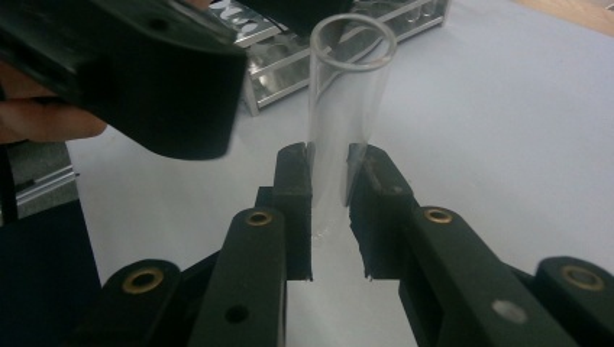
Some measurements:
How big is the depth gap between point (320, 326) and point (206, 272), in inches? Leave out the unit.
4.2
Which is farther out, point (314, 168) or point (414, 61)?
point (414, 61)
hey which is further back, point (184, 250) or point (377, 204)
point (184, 250)
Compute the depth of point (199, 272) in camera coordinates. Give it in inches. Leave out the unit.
2.7
